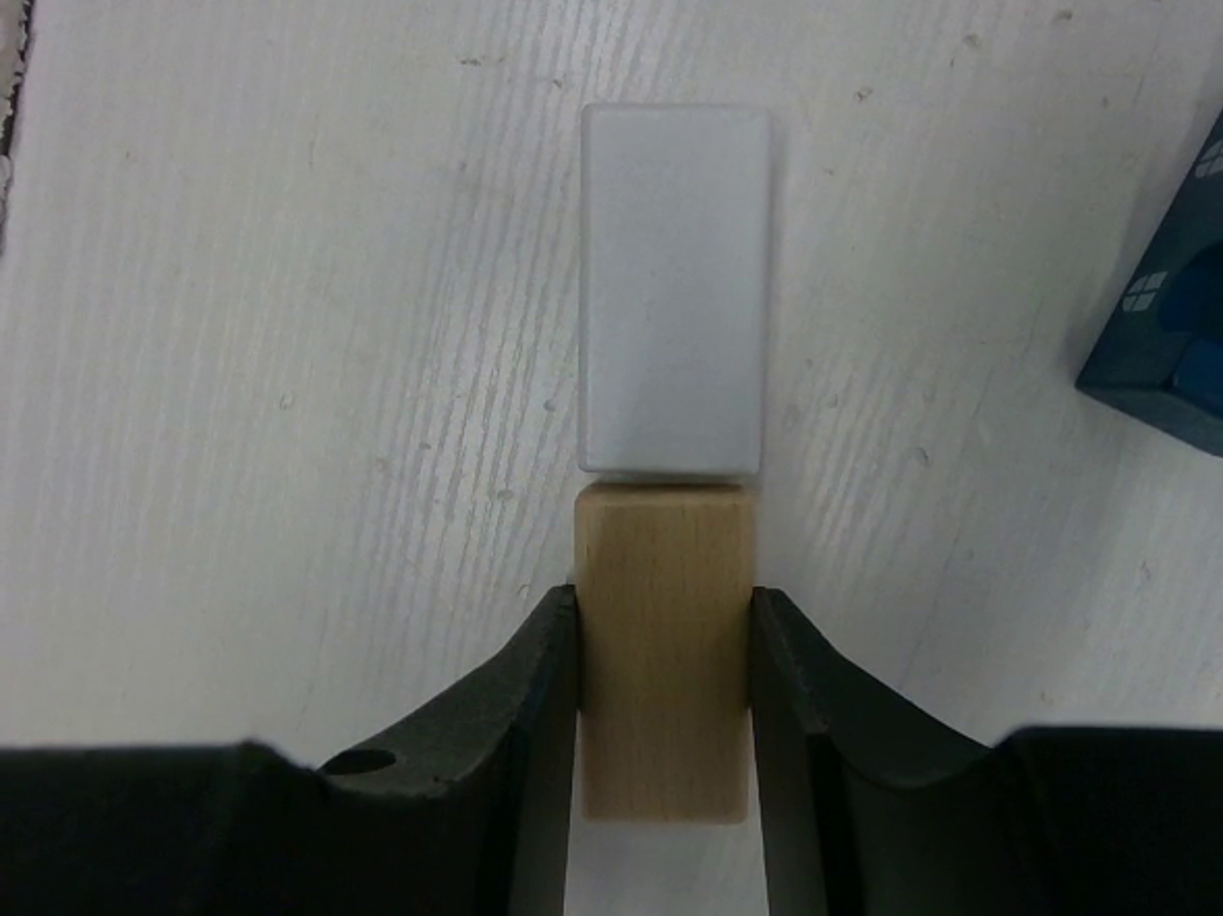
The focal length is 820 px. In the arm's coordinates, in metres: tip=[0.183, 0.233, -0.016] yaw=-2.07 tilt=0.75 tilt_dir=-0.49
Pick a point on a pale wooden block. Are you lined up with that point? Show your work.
Pale wooden block: at (664, 643)
Spot straight below the gripper: (672, 587)
Error right in the image ≈ -0.001 m
Error up in the image ≈ -0.005 m
Image right, in the arm's axes = (cos(yaw), sin(yaw)) = (cos(-2.07), sin(-2.07)) = (-0.479, -0.878)
Image up, in the arm's axes = (-sin(yaw), cos(yaw)) = (0.878, -0.479)
Move = error right × image right + error up × image up = -0.001 × (-0.479, -0.878) + (-0.005) × (0.878, -0.479) = (-0.004, 0.003) m
Goal = tip + move = (0.183, 0.233) + (-0.004, 0.003) = (0.179, 0.236) m
Distance to move = √((-0.004)² + 0.003²) = 0.005 m
Lined up (within 0.02 m)? 0.005 < 0.02, so yes
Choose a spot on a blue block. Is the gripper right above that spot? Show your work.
Blue block: at (1221, 291)
Spot straight below the gripper: (672, 587)
Error right in the image ≈ 0.085 m
Error up in the image ≈ 0.051 m
Image right, in the arm's axes = (cos(yaw), sin(yaw)) = (cos(-2.07), sin(-2.07)) = (-0.479, -0.878)
Image up, in the arm's axes = (-sin(yaw), cos(yaw)) = (0.878, -0.479)
Move = error right × image right + error up × image up = 0.085 × (-0.479, -0.878) + 0.051 × (0.878, -0.479) = (0.004, -0.099) m
Goal = tip + move = (0.183, 0.233) + (0.004, -0.099) = (0.187, 0.134) m
Distance to move = √(0.004² + (-0.099)²) = 0.099 m
Lined up (within 0.02 m)? 0.099 ≥ 0.02, so no
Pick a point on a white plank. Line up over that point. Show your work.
White plank: at (676, 291)
Spot straight below the gripper: (672, 587)
Error right in the image ≈ 0.001 m
Error up in the image ≈ 0.052 m
Image right, in the arm's axes = (cos(yaw), sin(yaw)) = (cos(-2.07), sin(-2.07)) = (-0.479, -0.878)
Image up, in the arm's axes = (-sin(yaw), cos(yaw)) = (0.878, -0.479)
Move = error right × image right + error up × image up = 0.001 × (-0.479, -0.878) + 0.052 × (0.878, -0.479) = (0.045, -0.026) m
Goal = tip + move = (0.183, 0.233) + (0.045, -0.026) = (0.228, 0.207) m
Distance to move = √(0.045² + (-0.026)²) = 0.052 m
Lined up before moving (within 0.02 m)? 0.052 ≥ 0.02, so no
